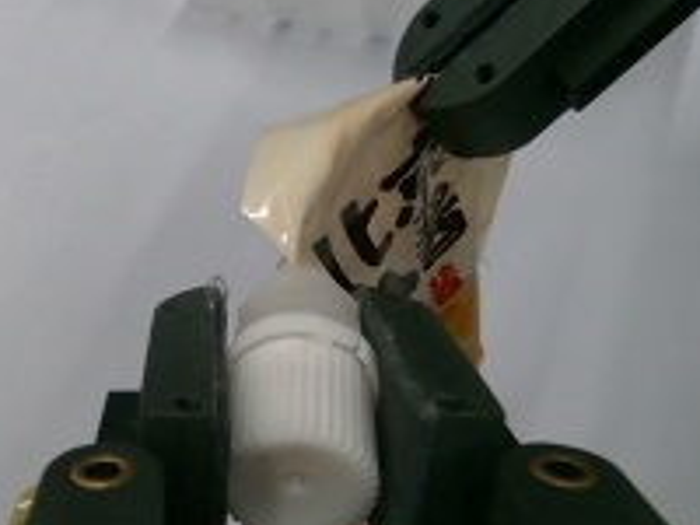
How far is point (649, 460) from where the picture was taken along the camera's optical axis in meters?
0.267

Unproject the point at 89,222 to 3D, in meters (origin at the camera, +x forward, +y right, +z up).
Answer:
(0.330, -0.117, 0.019)

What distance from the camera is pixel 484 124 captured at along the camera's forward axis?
0.128m

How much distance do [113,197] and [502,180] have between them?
0.227m

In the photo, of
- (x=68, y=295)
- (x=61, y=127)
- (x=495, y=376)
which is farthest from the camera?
(x=61, y=127)

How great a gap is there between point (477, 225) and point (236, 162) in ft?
0.679

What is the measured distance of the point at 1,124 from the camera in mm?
368

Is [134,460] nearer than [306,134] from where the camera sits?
Yes

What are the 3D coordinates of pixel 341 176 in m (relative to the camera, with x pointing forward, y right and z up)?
(0.127, -0.002, 0.014)

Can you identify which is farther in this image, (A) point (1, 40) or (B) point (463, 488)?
(A) point (1, 40)

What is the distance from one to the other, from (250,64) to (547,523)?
345 millimetres

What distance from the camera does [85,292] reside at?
310 mm

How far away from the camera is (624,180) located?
0.332 meters

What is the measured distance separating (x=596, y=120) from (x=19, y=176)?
0.261 meters

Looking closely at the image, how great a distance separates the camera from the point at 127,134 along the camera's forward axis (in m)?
0.359

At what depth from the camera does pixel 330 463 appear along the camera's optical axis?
0.084 m

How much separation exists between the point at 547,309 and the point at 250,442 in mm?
230

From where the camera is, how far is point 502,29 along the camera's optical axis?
0.413 feet

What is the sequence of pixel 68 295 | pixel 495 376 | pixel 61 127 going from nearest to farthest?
pixel 495 376 → pixel 68 295 → pixel 61 127

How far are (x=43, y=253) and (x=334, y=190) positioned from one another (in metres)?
0.235

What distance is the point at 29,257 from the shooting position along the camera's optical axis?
321 mm

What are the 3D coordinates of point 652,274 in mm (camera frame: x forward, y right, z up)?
(306, 110, -5)

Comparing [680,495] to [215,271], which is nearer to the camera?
[680,495]
